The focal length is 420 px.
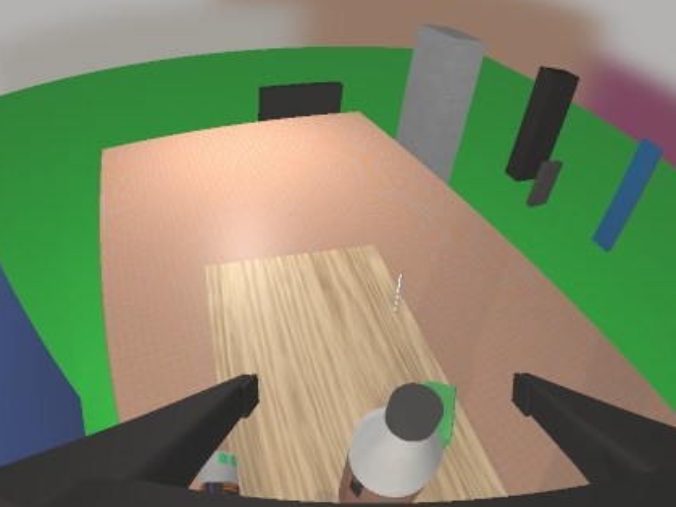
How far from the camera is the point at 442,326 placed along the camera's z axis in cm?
48.3

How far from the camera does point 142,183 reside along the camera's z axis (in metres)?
0.660

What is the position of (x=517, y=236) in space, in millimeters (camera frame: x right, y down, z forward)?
(902, -90, 2008)

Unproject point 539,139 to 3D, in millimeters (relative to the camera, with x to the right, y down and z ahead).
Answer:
(1202, -699, 2291)

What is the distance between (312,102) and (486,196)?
1141 mm

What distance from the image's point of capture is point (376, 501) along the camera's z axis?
243mm

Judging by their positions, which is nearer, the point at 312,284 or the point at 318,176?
the point at 312,284

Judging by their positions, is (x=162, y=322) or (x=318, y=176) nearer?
(x=162, y=322)

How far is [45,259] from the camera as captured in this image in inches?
62.15

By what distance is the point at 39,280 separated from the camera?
1.484 m

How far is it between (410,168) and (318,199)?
8.30 inches

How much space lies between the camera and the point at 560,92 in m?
2.101

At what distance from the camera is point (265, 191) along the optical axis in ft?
2.186

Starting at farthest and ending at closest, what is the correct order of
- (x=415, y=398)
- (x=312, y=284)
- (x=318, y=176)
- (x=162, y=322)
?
(x=318, y=176) > (x=312, y=284) > (x=162, y=322) > (x=415, y=398)

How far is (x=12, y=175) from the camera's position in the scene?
206.8cm

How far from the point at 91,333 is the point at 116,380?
3.811ft

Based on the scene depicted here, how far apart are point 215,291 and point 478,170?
7.650 feet
